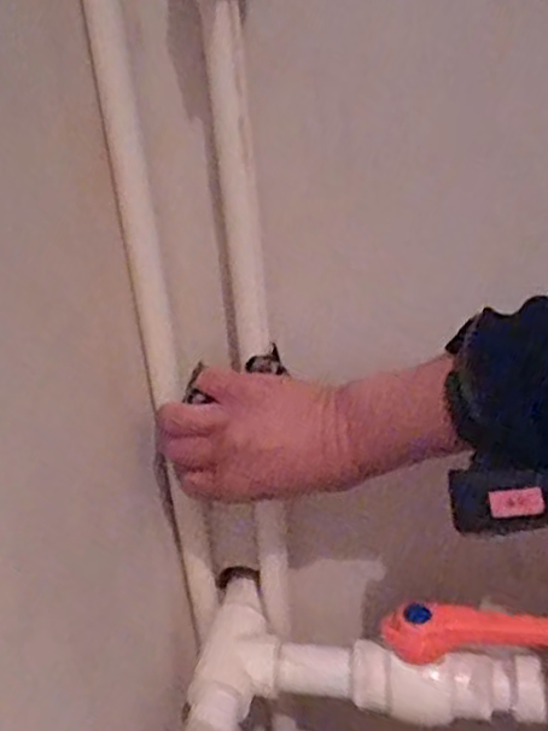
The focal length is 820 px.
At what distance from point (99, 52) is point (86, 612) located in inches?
14.25

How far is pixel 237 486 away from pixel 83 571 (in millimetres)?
154

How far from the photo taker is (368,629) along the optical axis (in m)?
0.629

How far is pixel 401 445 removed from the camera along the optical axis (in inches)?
17.57

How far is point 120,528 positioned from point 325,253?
0.776 feet

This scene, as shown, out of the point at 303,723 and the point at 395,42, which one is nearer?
the point at 395,42

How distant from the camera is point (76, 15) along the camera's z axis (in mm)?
437

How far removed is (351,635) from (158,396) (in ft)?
0.792

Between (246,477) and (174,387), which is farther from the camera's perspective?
(174,387)

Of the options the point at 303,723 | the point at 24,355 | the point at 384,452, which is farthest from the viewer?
the point at 303,723

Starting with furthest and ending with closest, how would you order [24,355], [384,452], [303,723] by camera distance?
1. [303,723]
2. [24,355]
3. [384,452]

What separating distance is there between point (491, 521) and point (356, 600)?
23.8 cm

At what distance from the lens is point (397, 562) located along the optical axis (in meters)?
0.614

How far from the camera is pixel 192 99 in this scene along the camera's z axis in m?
0.477

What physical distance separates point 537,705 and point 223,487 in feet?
0.779

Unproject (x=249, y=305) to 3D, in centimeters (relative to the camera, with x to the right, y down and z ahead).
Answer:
(-1.6, -3.7, 50.7)

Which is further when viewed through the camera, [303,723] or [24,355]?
[303,723]

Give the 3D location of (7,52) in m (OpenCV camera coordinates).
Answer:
(-0.149, -0.175, 0.442)

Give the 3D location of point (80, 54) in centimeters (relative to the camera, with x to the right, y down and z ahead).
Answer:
(-10.8, -17.4, 44.7)

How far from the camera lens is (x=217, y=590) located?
617mm

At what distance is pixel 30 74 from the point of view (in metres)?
0.448

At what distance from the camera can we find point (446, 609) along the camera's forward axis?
0.537 m

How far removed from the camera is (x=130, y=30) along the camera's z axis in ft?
1.480
